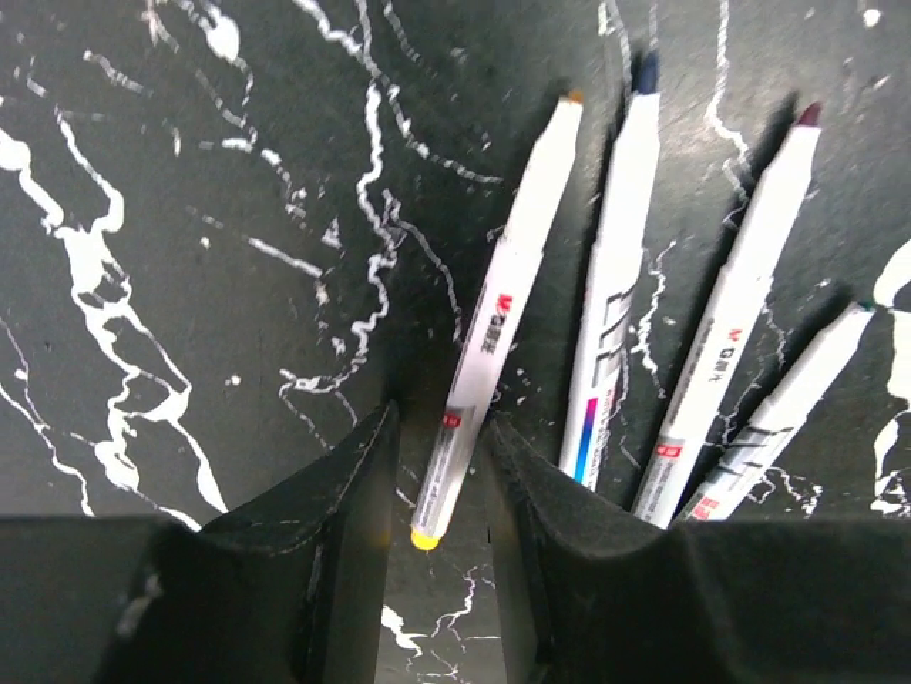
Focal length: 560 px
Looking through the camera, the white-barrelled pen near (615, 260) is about 11.3 centimetres away.
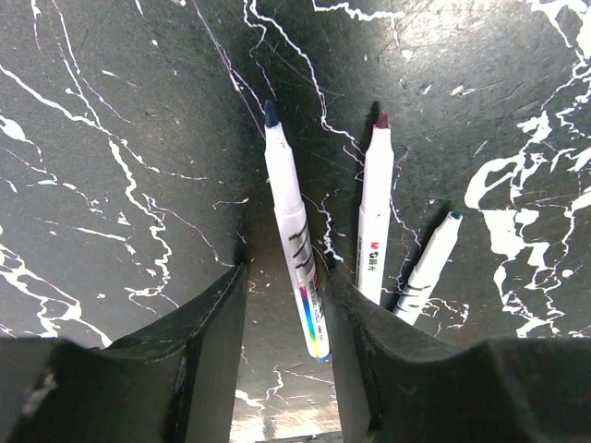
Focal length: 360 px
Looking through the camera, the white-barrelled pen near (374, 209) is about 11.4 centimetres away.
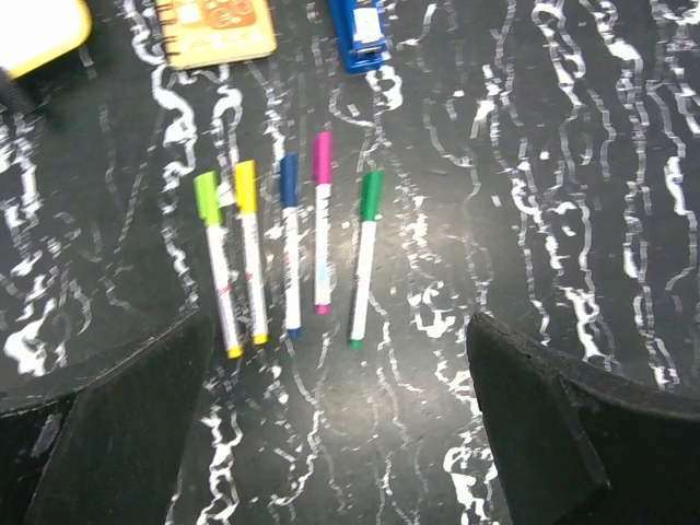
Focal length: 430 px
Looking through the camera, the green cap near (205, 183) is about 32.5 centimetres away.
